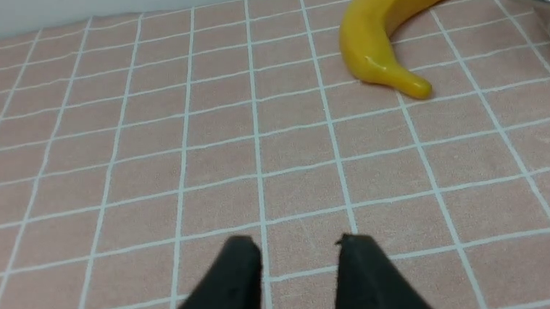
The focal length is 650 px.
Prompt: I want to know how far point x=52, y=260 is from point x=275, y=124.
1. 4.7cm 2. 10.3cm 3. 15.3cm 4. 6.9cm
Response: 3

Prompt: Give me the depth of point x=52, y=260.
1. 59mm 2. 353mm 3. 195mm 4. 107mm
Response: 2

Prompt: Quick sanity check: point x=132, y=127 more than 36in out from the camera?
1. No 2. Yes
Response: 1

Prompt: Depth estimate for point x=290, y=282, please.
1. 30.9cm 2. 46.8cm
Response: 1

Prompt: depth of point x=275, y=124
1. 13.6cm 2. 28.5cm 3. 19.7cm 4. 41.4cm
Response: 4

